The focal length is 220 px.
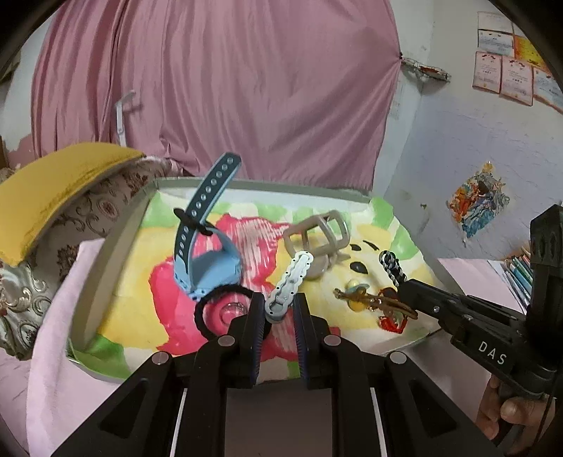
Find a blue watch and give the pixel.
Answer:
(208, 246)

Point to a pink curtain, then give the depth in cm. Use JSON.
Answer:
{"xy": [218, 88], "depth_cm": 86.9}

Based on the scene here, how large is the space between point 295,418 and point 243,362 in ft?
0.249

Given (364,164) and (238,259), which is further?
(364,164)

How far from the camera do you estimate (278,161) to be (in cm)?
117.6

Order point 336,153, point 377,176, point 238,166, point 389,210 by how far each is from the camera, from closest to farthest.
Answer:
point 238,166, point 389,210, point 336,153, point 377,176

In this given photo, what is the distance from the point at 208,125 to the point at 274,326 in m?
1.158

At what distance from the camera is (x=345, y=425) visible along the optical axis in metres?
0.039

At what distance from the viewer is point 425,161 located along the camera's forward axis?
101.5cm

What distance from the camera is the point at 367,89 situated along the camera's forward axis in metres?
0.900

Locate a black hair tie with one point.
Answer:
(208,309)

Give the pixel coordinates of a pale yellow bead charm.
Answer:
[352,284]

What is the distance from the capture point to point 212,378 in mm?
56

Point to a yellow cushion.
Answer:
(53, 190)

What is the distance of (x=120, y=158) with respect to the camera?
1.621ft

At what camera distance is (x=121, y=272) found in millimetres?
155

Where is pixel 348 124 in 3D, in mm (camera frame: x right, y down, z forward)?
(397, -683, 1046)

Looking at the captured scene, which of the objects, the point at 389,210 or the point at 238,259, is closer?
the point at 238,259

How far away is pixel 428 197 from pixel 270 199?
3.782 feet

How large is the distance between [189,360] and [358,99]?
1312 millimetres

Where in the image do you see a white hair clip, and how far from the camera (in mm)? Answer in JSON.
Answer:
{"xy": [290, 281], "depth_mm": 136}

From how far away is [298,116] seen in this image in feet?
3.313

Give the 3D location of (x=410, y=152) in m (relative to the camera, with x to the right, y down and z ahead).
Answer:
(0.864, -0.603, 1.124)
